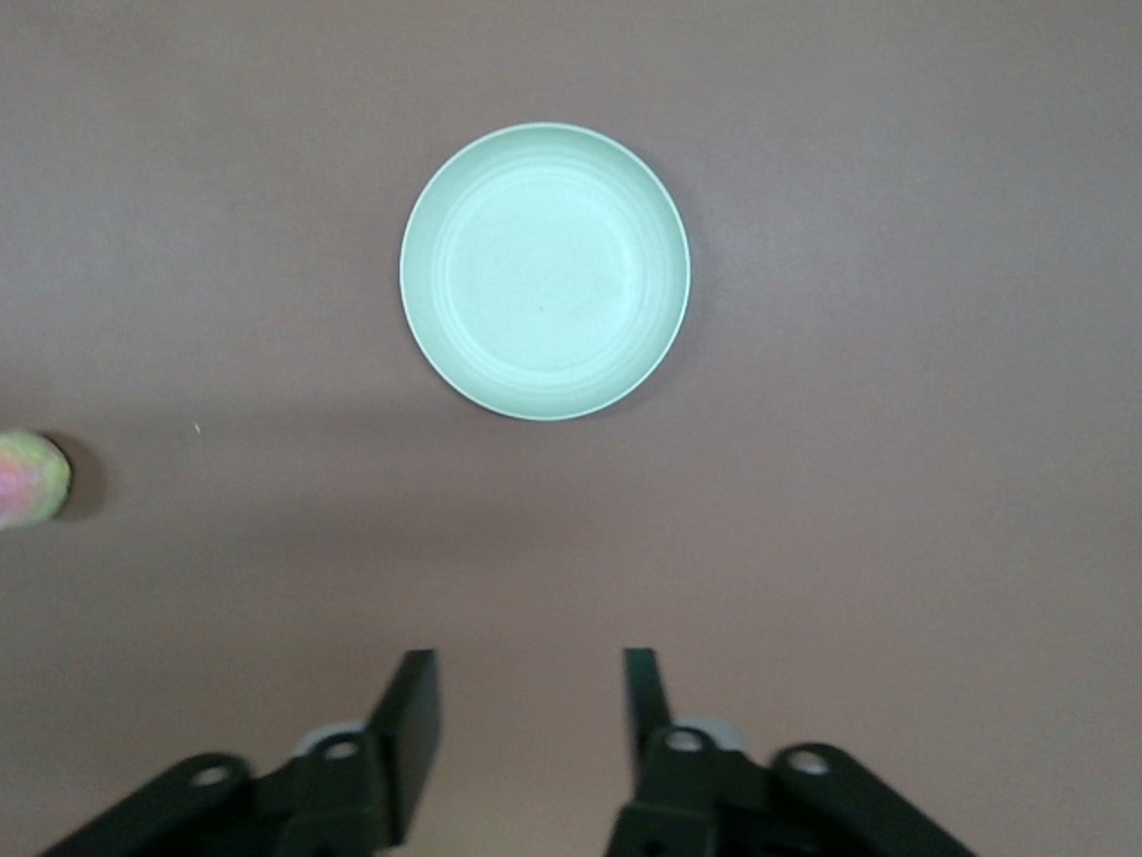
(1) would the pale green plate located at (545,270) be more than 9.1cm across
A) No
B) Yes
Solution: B
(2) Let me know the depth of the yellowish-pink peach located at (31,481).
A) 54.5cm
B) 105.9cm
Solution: A
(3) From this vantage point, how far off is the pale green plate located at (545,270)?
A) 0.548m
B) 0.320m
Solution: A
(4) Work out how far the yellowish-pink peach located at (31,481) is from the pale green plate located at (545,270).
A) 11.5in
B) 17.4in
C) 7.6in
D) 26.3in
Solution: B
